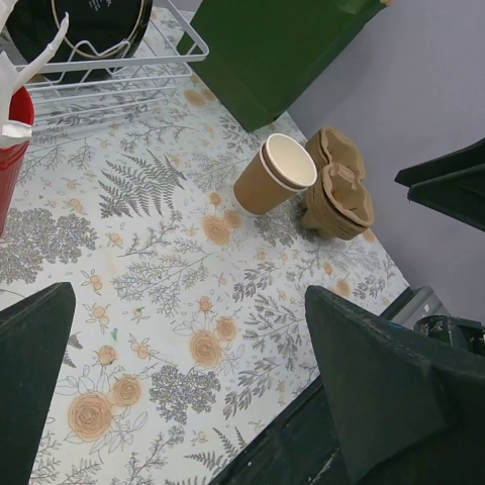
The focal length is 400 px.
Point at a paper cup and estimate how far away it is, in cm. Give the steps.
Position in the image: (259, 191)
Edge pixels: (245, 169), (279, 204)
Apparent size = √((279 - 245)² + (204 - 169)²) = 49 px
Actual size ≈ 6.9 cm
Distance = focal length · actual size / apparent size = 400 · 6.9 / 49 = 56.3 cm
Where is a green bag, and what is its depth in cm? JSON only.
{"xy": [271, 47], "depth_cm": 61.9}
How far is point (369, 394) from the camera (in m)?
0.10
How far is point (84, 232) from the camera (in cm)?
44.1
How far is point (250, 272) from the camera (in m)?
0.55
